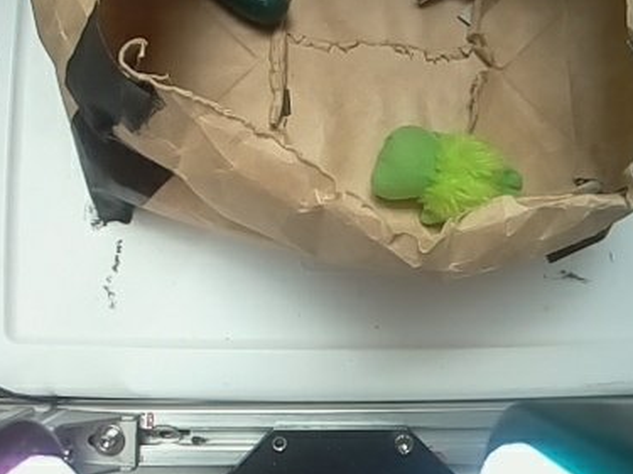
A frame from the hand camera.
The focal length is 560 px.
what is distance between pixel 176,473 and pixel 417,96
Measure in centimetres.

Approximately 23 centimetres

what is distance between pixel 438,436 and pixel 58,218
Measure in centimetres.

Approximately 22 centimetres

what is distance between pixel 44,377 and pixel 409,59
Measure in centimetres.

Approximately 25 centimetres

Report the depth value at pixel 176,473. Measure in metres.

Approximately 0.27 metres

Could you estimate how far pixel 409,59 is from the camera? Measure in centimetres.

Approximately 30 centimetres

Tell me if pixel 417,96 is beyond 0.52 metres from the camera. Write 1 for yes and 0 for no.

0

